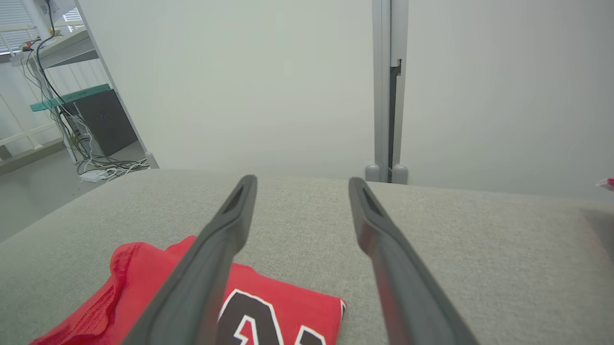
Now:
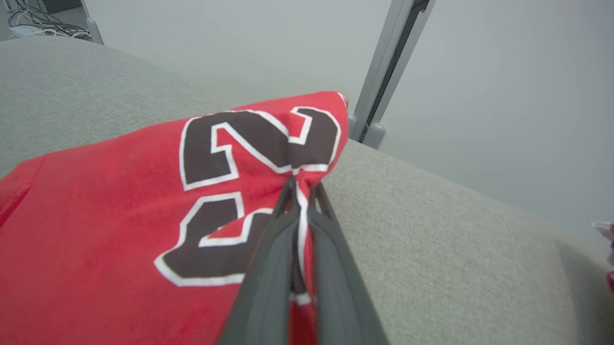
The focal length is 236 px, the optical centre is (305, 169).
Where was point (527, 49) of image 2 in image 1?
[493, 73]
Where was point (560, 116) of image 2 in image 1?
[550, 110]
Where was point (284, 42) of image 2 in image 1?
[303, 127]
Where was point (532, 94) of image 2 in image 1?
[516, 102]
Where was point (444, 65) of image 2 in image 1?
[433, 105]
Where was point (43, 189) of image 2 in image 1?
hidden
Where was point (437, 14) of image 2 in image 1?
[411, 74]
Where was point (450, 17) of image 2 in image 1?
[422, 72]
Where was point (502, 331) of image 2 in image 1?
[545, 282]
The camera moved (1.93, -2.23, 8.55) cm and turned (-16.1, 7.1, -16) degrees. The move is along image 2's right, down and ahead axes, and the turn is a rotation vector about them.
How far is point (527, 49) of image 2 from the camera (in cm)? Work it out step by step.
In image 1: (493, 73)
Lens distortion: too large to triangulate
Estimated depth ≈ 35.7 cm
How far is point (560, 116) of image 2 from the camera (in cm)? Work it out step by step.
In image 1: (550, 110)
Lens distortion: too large to triangulate
Estimated depth ≈ 38.6 cm
